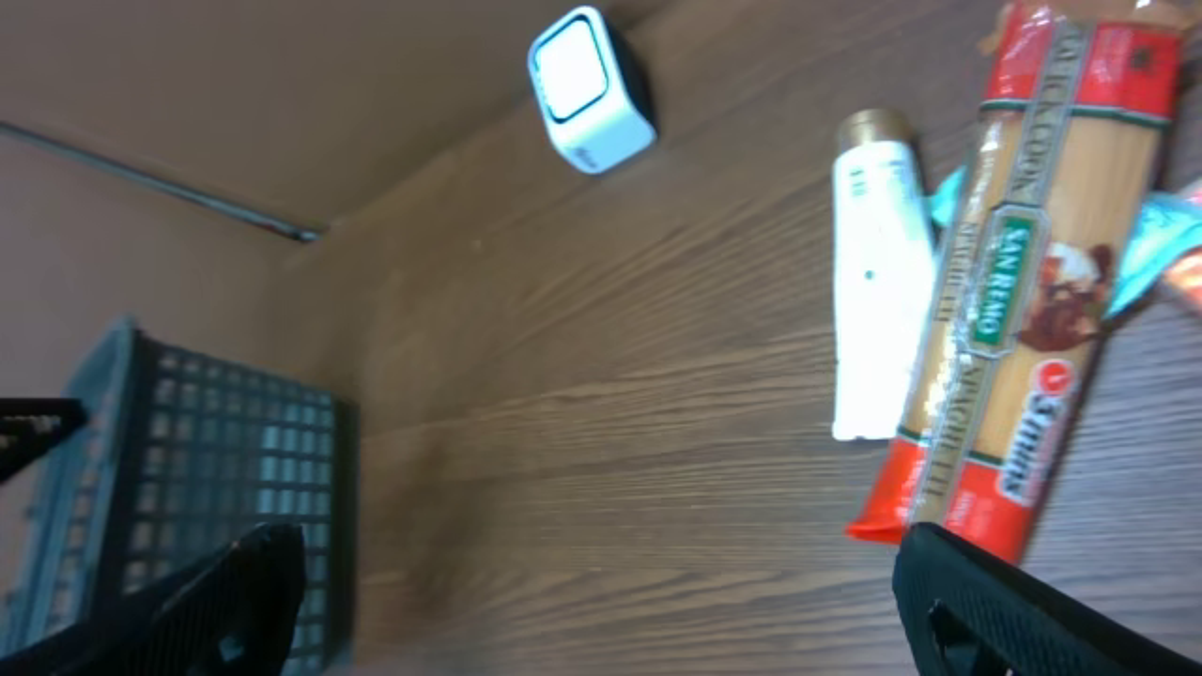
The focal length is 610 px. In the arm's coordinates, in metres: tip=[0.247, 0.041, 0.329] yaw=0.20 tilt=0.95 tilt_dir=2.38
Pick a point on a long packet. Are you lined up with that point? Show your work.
Long packet: at (1078, 100)
Where the gripper would land if lowered vertically: (969, 534)
Error right in the image: about 0.090 m
Error up in the image: about 0.207 m
Image right, in the arm's axes = (cos(yaw), sin(yaw)) = (cos(0.20), sin(0.20)) = (0.980, 0.199)
Image up, in the arm's axes = (-sin(yaw), cos(yaw)) = (-0.199, 0.980)
Move = error right * image right + error up * image up = 0.090 * (0.980, 0.199) + 0.207 * (-0.199, 0.980) = (0.047, 0.221) m
New position = tip + move = (0.247, 0.041) + (0.047, 0.221) = (0.294, 0.262) m
Length of the move = sqrt(0.047^2 + 0.221^2) = 0.226 m
Lined up (within 0.02 m)? 0.226 >= 0.02, so no
